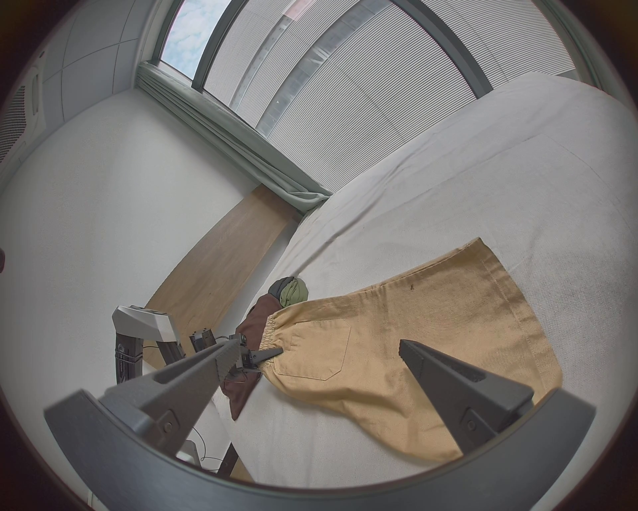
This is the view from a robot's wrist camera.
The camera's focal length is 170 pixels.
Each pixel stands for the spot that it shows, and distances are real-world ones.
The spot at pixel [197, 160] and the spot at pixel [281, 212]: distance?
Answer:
823 mm
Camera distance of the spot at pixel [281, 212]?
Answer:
1392 mm
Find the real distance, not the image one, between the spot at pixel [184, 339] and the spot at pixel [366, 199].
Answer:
1124 mm
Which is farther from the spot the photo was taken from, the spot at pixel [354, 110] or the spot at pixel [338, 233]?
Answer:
the spot at pixel [354, 110]
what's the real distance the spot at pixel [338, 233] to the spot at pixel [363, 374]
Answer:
520 mm
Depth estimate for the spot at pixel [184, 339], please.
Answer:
705 mm
